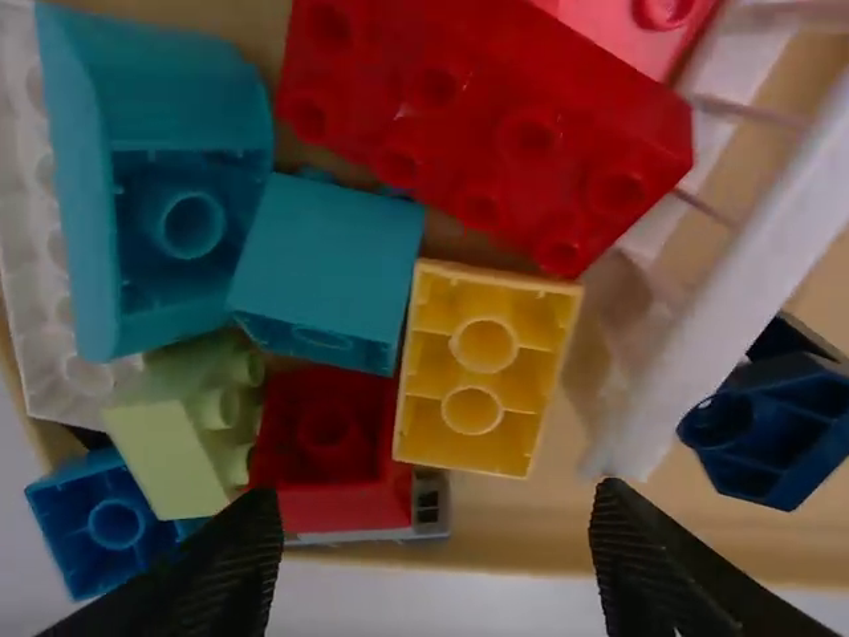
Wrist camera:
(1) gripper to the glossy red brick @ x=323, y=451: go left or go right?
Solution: left
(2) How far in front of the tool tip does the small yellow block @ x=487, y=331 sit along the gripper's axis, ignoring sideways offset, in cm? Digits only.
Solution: 2.3
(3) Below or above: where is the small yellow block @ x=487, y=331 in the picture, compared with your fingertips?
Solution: above
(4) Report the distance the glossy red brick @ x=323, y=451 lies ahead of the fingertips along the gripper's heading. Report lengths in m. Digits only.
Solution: 0.021
